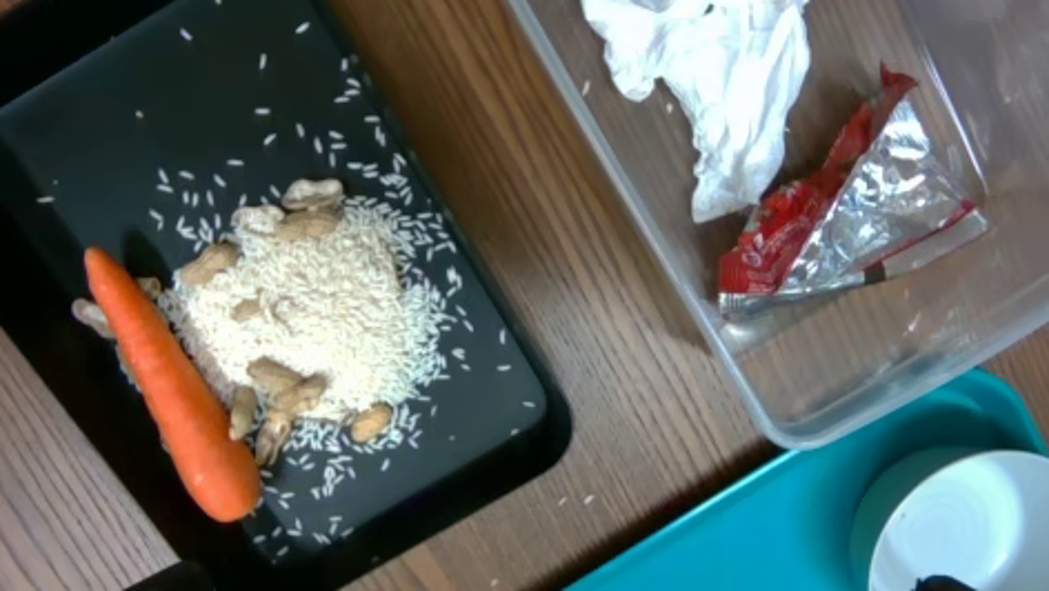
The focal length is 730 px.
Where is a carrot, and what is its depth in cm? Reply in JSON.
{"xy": [214, 458], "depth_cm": 32.4}
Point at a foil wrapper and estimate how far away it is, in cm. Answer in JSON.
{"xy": [856, 225], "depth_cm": 31.2}
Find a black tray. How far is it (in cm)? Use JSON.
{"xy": [105, 89], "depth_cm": 31.5}
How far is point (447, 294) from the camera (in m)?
0.343
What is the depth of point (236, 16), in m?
0.313
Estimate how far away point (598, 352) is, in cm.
35.8
